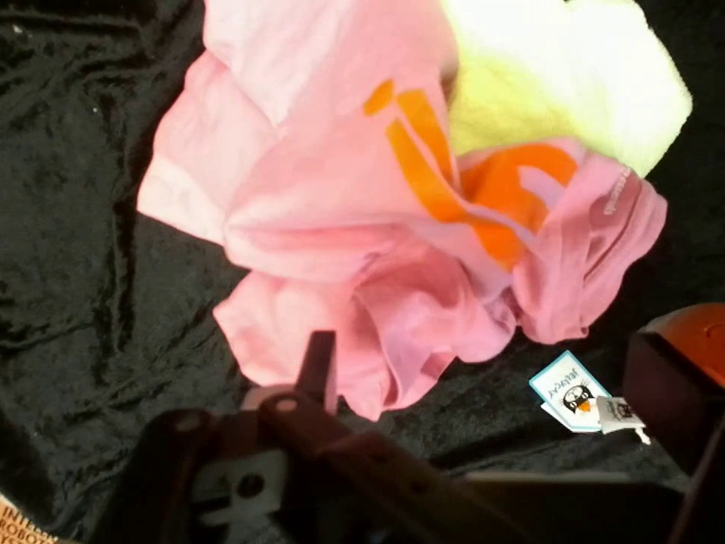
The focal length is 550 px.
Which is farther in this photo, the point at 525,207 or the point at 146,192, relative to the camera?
the point at 146,192

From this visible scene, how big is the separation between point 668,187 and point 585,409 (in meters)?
0.144

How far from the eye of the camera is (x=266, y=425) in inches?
4.35

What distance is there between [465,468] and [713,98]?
26.7 cm

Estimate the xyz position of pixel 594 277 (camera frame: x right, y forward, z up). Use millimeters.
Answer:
(102, 241, -3)

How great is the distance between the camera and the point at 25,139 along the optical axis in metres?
0.354

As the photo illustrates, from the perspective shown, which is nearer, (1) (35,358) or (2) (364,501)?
(2) (364,501)

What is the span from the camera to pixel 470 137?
0.890 feet

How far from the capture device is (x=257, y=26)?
276mm

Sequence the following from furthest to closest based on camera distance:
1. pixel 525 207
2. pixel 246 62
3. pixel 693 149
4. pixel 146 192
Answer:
pixel 146 192 > pixel 693 149 > pixel 246 62 > pixel 525 207

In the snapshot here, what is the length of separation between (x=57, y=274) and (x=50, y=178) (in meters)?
0.063

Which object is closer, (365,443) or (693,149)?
(365,443)

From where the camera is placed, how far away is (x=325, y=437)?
101mm

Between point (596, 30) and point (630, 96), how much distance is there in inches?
1.50

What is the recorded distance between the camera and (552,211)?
8.89 inches

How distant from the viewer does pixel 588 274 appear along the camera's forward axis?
24.2 cm

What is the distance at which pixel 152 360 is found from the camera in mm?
381

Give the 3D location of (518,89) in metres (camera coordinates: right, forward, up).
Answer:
(0.077, 0.271, 0.090)

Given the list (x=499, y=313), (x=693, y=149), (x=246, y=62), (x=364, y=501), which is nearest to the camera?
(x=364, y=501)

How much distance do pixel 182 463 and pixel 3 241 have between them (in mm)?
350

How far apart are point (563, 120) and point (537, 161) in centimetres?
6.2

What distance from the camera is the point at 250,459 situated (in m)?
0.111

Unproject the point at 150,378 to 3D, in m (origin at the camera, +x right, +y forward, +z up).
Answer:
(-0.145, 0.385, -0.073)
